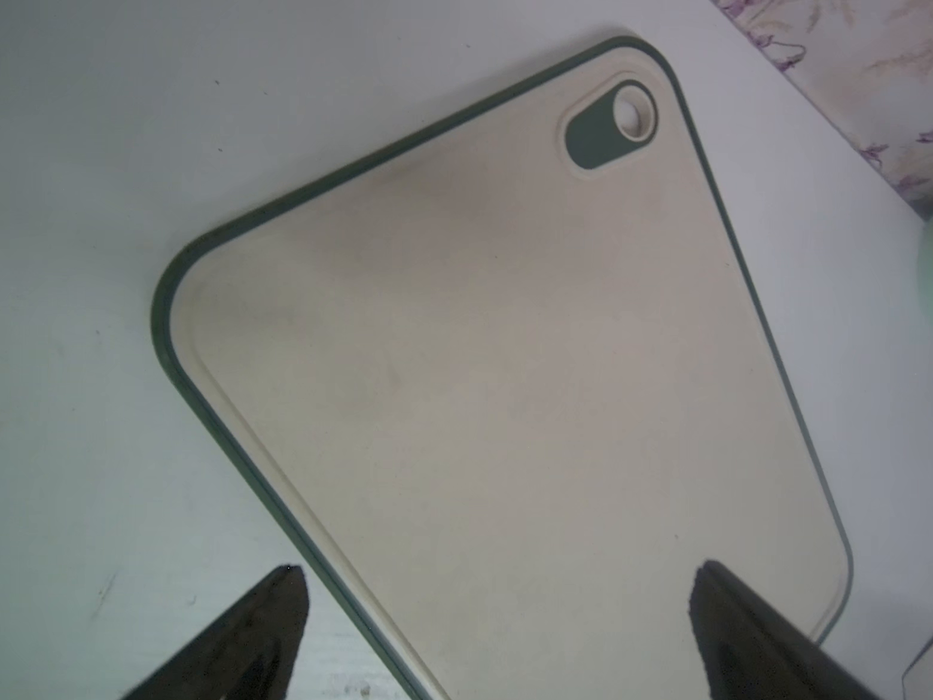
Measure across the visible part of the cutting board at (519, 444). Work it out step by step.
Physical span ≈ 29.8 cm
Edge pixels: (302, 550), (765, 326)
Span in pixels = √((765 - 302)² + (550 - 326)²) = 514 px
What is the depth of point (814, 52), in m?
0.27
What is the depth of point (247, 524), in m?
0.16
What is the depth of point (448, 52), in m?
0.19
